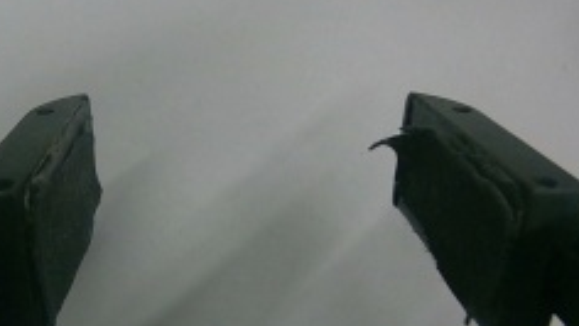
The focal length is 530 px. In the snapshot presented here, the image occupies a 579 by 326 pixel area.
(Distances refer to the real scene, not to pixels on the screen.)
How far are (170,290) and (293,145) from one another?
1.83 inches

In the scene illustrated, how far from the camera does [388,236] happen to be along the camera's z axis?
5.16 inches

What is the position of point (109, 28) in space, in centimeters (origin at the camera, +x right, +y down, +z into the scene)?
(-4.5, -3.4, 12.7)

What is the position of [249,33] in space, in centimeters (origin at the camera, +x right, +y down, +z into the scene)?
(-1.1, -3.5, 14.1)

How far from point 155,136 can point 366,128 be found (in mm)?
55

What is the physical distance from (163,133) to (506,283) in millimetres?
76

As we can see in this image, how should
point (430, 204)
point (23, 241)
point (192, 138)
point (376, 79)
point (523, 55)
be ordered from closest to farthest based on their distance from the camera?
1. point (23, 241)
2. point (430, 204)
3. point (192, 138)
4. point (376, 79)
5. point (523, 55)

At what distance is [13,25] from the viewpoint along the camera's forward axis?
0.118 m

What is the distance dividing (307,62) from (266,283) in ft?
0.199

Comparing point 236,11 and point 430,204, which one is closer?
point 430,204

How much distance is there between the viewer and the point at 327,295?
120 mm

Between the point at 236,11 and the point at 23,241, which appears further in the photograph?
the point at 236,11

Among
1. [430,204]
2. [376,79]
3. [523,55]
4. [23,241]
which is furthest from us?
[523,55]

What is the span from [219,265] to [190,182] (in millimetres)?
20

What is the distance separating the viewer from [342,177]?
0.133 m

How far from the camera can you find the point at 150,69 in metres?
0.127

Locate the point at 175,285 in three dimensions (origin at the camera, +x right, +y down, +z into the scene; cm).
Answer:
(-2.4, 2.5, 10.8)

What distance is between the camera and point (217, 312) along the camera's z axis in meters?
0.109

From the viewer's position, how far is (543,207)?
7.4 centimetres

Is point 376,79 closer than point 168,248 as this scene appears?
No

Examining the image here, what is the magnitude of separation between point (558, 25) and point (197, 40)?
0.402 feet

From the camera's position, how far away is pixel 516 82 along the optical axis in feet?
0.551

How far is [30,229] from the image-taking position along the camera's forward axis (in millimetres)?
65
